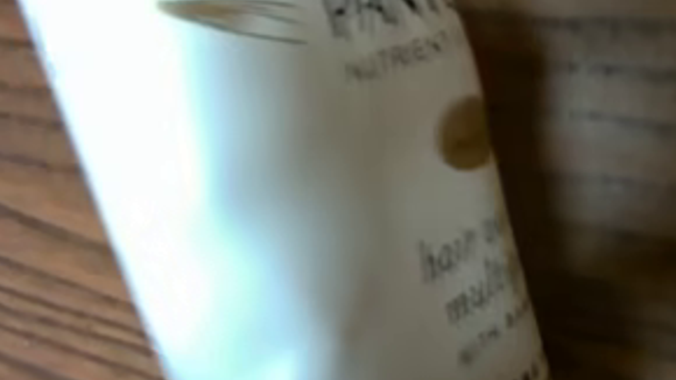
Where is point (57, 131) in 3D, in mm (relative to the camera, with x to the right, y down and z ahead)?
(-52, -11, 152)

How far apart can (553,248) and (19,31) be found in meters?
0.107

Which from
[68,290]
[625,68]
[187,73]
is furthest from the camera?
[68,290]

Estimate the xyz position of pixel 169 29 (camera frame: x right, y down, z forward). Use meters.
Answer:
(-0.015, -0.015, 0.071)

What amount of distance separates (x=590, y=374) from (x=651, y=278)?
1.9cm

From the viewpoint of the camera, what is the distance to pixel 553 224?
11.6 centimetres

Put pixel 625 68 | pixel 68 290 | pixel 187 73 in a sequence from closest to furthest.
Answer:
1. pixel 187 73
2. pixel 625 68
3. pixel 68 290

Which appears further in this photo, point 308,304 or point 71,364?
point 71,364

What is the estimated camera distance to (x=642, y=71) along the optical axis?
10.6cm

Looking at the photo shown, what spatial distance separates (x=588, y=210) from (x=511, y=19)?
32mm

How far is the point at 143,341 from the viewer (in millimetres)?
152

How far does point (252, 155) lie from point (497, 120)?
56 mm

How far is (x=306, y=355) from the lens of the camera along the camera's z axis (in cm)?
7.2

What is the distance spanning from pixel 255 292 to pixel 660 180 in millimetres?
67

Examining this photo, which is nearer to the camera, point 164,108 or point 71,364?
point 164,108

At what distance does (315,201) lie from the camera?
7.3cm

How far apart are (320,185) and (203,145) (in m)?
0.011

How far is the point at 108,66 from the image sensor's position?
0.072 m

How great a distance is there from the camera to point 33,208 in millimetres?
157

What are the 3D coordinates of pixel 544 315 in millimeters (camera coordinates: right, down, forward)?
(33, 20, 119)

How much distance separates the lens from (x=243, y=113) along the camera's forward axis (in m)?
0.071

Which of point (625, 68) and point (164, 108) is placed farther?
point (625, 68)

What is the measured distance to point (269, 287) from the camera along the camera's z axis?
2.82 inches
